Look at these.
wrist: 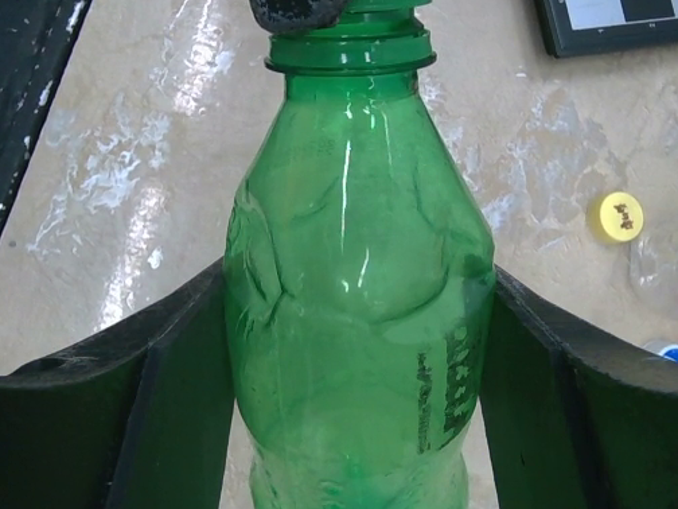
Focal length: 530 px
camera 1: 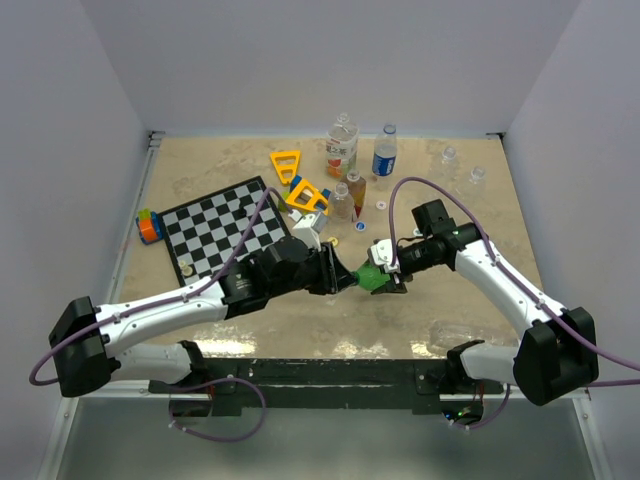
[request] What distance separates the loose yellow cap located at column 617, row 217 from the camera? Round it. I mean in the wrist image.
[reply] 30 centimeters.
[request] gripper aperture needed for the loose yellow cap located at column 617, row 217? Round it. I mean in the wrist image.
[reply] 3 centimeters.
